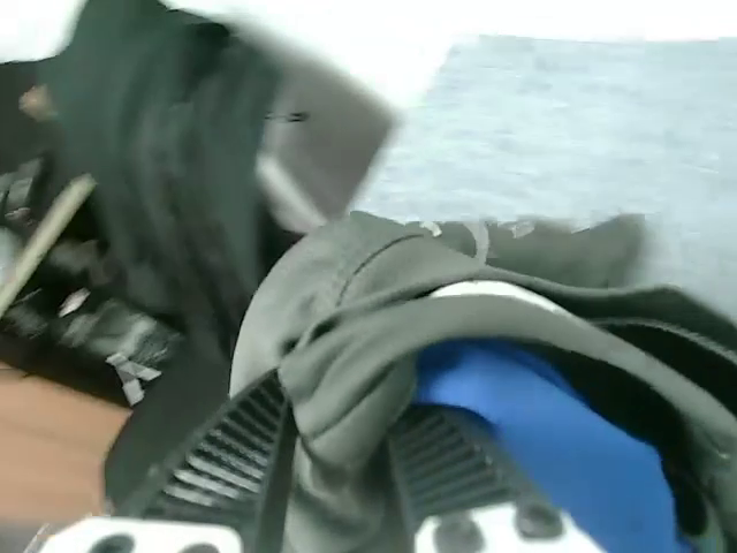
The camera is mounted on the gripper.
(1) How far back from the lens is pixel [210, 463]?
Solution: 9.1 cm
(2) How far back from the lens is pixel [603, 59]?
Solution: 46.9 cm
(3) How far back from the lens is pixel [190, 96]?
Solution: 58.1 cm
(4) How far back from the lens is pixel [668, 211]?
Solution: 37.4 cm
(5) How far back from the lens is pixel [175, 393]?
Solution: 103.1 cm
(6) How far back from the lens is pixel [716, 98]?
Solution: 39.7 cm
